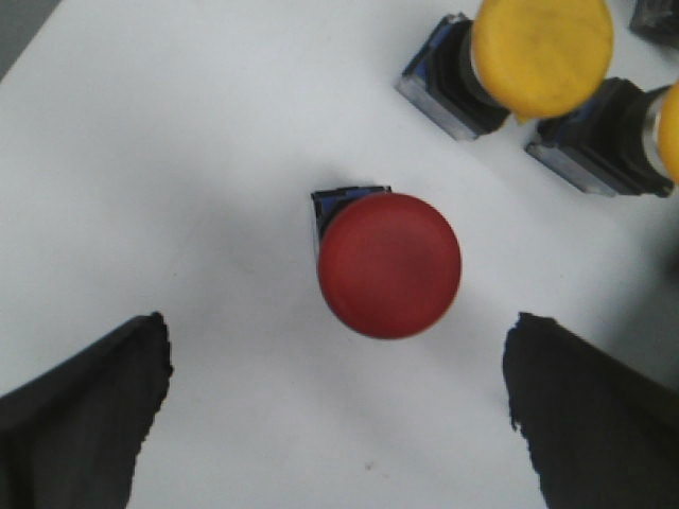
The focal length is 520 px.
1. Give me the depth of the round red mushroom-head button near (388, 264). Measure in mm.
Around 134 mm
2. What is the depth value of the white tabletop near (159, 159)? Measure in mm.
Around 195 mm
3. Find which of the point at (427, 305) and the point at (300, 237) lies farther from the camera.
The point at (300, 237)
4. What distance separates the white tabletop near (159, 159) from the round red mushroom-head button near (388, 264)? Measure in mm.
Around 107 mm
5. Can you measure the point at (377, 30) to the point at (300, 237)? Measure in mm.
Around 85 mm
